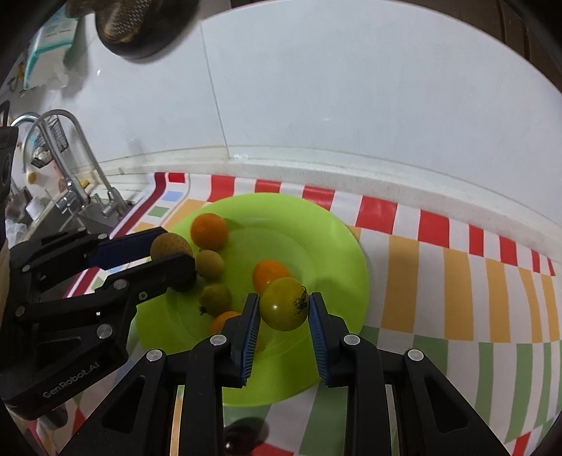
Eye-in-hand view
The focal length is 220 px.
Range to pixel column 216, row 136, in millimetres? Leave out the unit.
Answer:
261
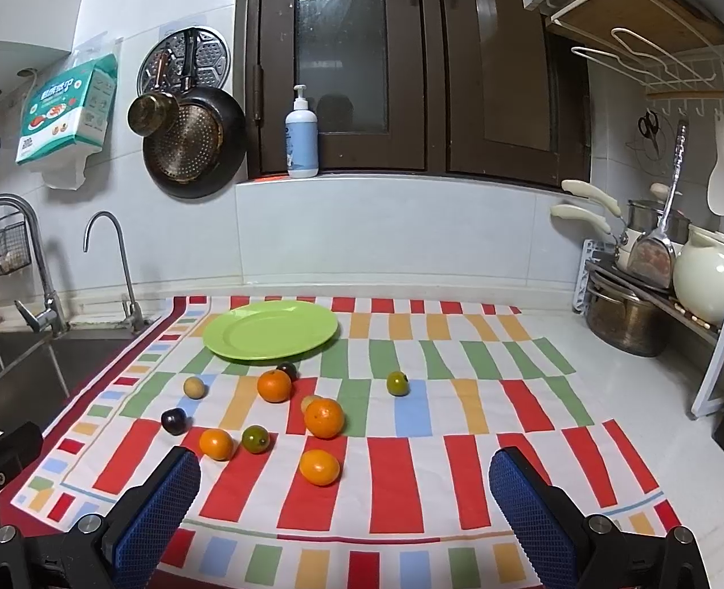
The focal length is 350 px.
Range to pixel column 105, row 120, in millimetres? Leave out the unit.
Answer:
526
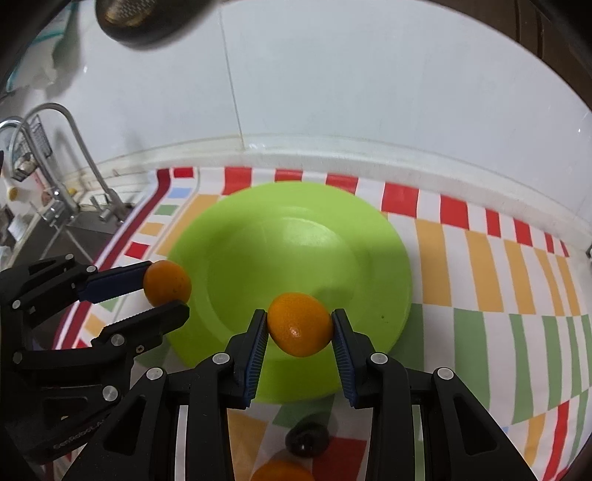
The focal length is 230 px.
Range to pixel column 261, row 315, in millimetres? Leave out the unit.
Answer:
112
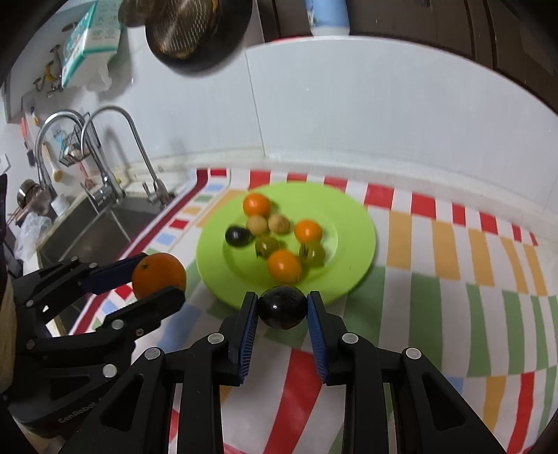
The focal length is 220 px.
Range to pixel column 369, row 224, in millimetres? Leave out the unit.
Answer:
244
